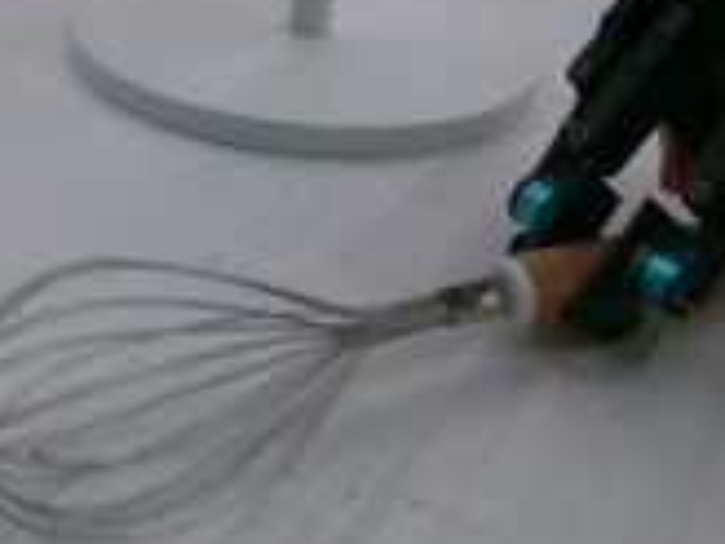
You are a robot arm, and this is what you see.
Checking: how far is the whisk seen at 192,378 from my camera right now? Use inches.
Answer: 9.9 in
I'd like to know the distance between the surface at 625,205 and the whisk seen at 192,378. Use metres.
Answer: 0.189 m
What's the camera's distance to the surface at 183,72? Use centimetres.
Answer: 39.0 cm
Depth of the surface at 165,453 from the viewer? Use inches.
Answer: 8.9 in
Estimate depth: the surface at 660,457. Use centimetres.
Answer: 25.0 cm
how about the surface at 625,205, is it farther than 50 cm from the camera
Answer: Nope
